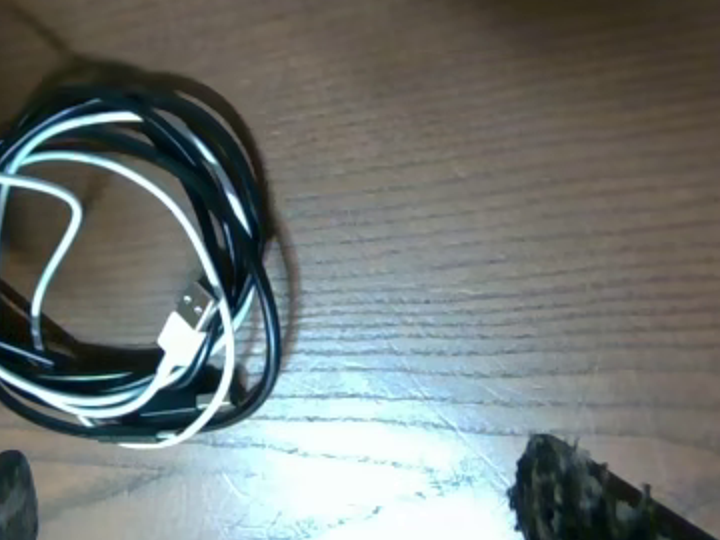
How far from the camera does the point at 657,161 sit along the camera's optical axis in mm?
199

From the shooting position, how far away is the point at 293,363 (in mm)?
223

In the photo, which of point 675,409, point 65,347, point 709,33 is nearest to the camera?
point 709,33

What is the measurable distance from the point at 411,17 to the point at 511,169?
54 mm

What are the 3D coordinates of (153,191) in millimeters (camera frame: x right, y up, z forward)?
(-70, 27, 213)

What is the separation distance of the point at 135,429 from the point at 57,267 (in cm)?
6.6

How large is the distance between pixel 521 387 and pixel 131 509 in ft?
0.50

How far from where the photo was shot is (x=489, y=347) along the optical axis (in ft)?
0.70

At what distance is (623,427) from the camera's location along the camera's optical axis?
21.4cm

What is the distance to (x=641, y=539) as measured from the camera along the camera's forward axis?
7.4cm

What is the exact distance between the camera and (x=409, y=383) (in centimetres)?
22.0

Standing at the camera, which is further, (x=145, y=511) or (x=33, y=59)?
(x=145, y=511)

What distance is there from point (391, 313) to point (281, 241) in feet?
0.14

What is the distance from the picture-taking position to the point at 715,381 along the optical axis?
0.21m

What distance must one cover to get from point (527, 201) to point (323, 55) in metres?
0.08

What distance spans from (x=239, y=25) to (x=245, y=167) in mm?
45

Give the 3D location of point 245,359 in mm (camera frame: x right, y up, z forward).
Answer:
(-41, -31, 224)

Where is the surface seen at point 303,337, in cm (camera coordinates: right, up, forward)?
(-2.0, -2.3, 22.0)

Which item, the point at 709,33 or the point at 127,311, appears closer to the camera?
the point at 709,33

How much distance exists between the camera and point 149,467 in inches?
9.33

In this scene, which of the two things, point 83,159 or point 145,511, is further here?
point 145,511

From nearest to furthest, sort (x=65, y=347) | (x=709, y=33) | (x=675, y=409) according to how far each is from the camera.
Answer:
(x=709, y=33) → (x=675, y=409) → (x=65, y=347)

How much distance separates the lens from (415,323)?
0.706ft
